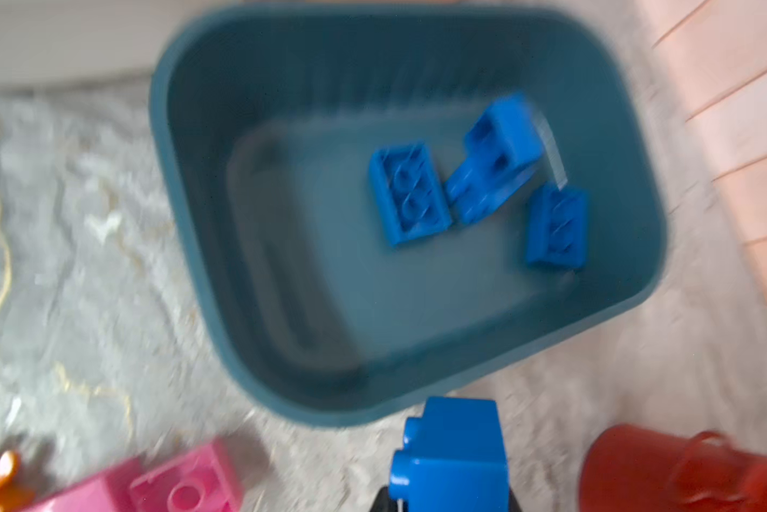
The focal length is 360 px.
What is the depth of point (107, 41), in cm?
15.2
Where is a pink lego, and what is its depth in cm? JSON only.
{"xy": [185, 497], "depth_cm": 15.7}
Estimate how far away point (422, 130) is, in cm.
23.1
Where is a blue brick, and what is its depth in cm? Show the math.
Position in the image: (404, 179)
Edge pixels: (376, 201), (439, 182)
Span in the image = sqrt((439 - 376)^2 + (201 - 182)^2) = 66 px
Actual span: about 3.7 cm
Depth = focal length * actual span / span in the image = 360 * 3.7 / 66 = 20.2 cm
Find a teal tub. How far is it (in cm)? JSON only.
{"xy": [350, 325], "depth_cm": 20.3}
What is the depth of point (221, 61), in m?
0.151
